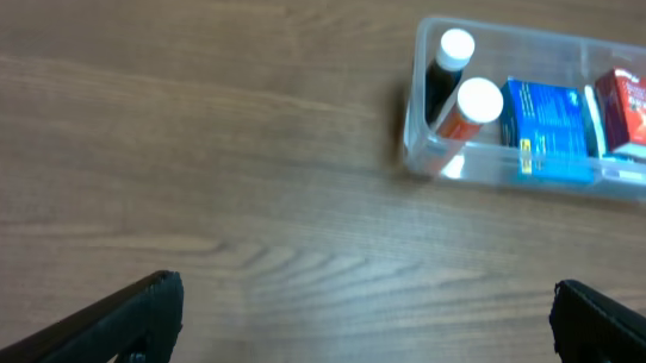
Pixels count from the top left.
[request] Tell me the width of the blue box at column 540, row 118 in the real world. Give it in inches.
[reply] About 3.3 inches.
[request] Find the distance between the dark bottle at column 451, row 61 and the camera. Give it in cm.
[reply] Looks like 32.7 centimetres.
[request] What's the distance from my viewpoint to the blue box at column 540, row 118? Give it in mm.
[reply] That's 403 millimetres.
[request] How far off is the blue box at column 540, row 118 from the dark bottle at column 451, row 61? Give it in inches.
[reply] Roughly 5.5 inches.
